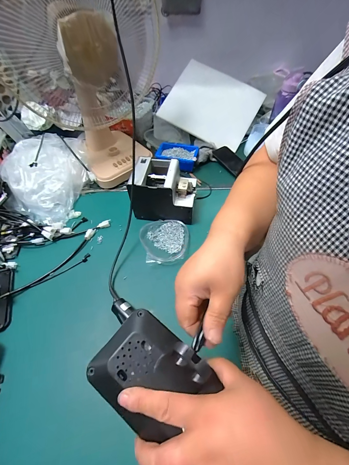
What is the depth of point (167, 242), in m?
0.599
